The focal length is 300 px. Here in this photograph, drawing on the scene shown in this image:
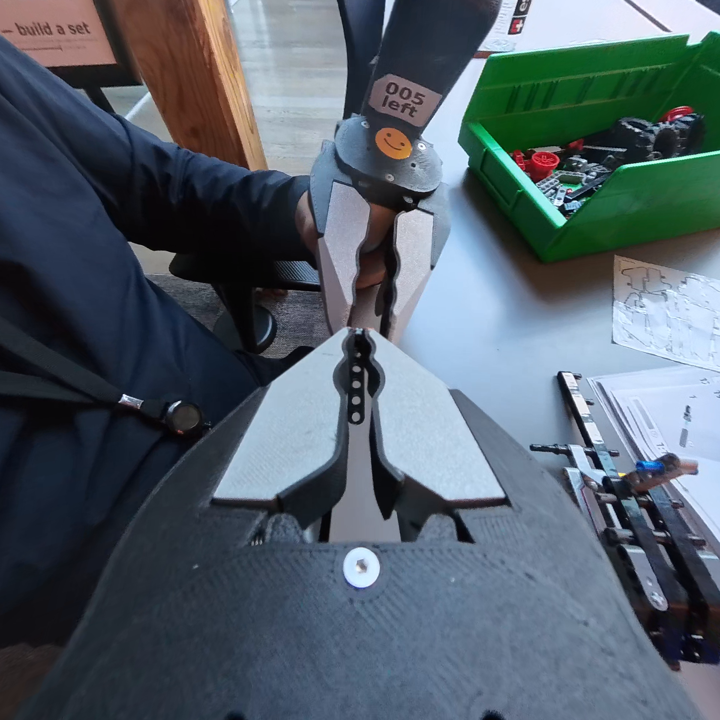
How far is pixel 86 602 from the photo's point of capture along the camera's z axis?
0.249m

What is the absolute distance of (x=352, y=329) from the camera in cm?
12.9

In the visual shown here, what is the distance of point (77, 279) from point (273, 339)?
0.964 m

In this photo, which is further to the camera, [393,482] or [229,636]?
[393,482]

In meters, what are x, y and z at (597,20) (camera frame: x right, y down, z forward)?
(0.527, -0.756, 0.672)

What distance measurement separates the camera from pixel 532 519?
0.061m

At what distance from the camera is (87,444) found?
224mm

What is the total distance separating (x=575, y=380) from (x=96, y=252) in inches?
16.32

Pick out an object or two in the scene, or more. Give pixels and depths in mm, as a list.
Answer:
- green bin (584, 233): 273 mm
- paper sheet (666, 311): 279 mm

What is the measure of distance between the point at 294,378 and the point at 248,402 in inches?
0.66

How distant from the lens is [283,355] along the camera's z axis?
3.798 ft

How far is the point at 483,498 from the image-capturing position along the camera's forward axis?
6.5 cm

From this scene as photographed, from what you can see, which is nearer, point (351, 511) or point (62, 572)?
point (351, 511)

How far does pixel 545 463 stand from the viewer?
21.4 centimetres

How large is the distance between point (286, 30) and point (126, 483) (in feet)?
14.210

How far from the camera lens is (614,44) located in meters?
0.325

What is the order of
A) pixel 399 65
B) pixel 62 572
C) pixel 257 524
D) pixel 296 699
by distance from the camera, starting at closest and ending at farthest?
pixel 296 699 < pixel 257 524 < pixel 399 65 < pixel 62 572

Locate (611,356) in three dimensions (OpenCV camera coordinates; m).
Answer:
(0.214, -0.003, 0.257)
